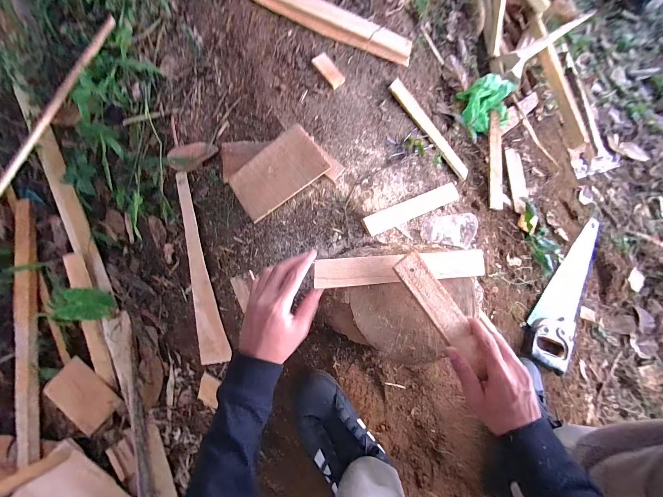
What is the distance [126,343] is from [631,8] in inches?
95.81

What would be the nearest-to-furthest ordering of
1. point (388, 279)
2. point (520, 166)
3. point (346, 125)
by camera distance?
1. point (388, 279)
2. point (346, 125)
3. point (520, 166)

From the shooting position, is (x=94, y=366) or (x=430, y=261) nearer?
(x=430, y=261)

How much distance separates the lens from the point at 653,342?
816mm

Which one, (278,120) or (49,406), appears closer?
(278,120)

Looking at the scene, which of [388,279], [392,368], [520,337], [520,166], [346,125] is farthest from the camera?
[520,166]

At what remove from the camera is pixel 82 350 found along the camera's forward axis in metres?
0.660

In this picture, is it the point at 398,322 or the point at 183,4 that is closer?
the point at 398,322

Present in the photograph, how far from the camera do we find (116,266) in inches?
26.43

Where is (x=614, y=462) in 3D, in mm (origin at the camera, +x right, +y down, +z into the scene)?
(400, 302, 400)

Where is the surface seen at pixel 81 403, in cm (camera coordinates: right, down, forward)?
(-57.7, 35.7, 65.1)

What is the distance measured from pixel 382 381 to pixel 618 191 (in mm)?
1189

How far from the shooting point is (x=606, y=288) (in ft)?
2.747

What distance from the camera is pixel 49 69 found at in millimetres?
614

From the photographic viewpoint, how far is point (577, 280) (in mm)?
765

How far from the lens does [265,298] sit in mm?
350

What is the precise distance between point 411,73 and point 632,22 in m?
1.578

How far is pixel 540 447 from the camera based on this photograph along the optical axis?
0.313 meters

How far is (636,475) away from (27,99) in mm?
1313

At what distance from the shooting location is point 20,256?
69.3 cm

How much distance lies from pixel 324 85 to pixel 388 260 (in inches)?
17.14

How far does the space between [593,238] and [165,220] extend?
3.744ft

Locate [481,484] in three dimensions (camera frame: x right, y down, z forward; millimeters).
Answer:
(299, 469, 563)
